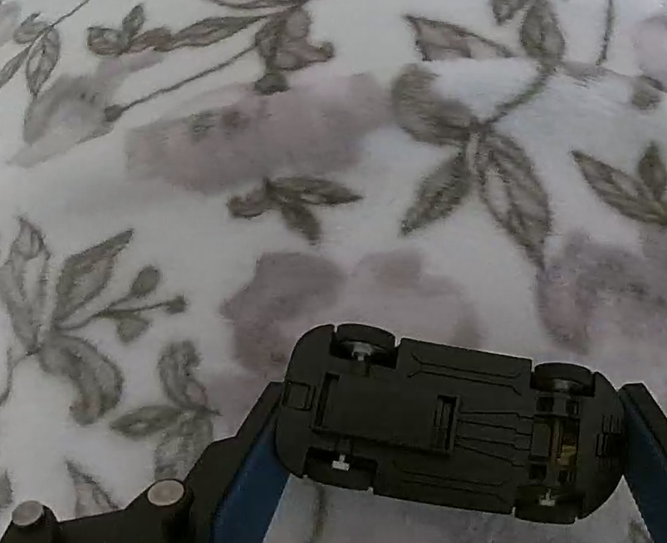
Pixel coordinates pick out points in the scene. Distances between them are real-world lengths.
the spot at <159, 264> distance from the spot at <136, 229> ... 1.5 cm
the spot at <80, 244> to the spot at <42, 33> straight line ... 13.3 cm
distance from camera to the spot at <80, 244> ... 15.3 cm
viewer distance to the spot at <136, 229> ... 15.1 cm
the spot at <42, 33> distance to camera ... 20.2 cm
distance between the spot at <566, 106> and the spot at <435, 108> ... 4.2 cm
range to the spot at <435, 108> ... 14.0 cm
depth of the spot at <125, 388> ... 13.7 cm
